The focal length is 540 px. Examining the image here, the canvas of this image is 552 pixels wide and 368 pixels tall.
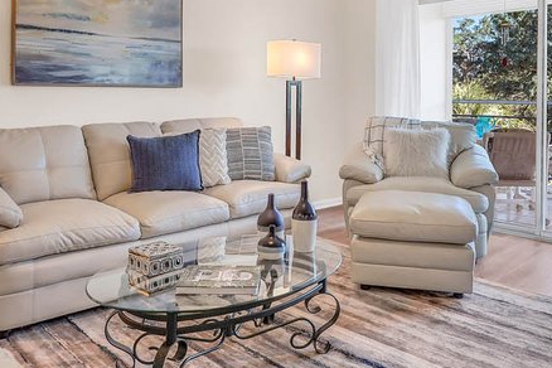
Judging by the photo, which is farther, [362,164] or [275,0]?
[275,0]

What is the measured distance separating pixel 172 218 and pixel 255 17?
7.57ft

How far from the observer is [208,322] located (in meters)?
2.26

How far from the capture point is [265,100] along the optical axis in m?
4.91

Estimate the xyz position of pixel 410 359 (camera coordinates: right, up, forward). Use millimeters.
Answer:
(596, -744, 2484)

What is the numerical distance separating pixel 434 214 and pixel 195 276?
1.41m

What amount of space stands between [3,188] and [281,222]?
1659 mm

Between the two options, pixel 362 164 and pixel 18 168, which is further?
pixel 362 164

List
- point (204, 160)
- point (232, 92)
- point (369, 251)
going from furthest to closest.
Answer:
point (232, 92), point (204, 160), point (369, 251)

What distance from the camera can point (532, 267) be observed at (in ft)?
12.1

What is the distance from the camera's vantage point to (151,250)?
2.32 meters

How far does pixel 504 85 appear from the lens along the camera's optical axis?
4.82m

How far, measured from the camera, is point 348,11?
5448mm

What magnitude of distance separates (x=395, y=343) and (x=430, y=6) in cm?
356

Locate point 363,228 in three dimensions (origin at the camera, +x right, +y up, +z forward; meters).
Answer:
(0.51, -0.24, 3.16)

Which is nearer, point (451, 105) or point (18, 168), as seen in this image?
point (18, 168)

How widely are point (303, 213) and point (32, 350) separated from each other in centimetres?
137

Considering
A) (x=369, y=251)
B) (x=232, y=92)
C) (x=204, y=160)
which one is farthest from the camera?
(x=232, y=92)

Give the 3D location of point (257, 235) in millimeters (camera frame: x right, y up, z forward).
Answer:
(-95, -270, 3224)

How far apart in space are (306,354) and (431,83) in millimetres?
3490

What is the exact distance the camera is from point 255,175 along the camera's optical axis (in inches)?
157

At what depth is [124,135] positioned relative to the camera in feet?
12.2

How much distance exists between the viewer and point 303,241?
105 inches
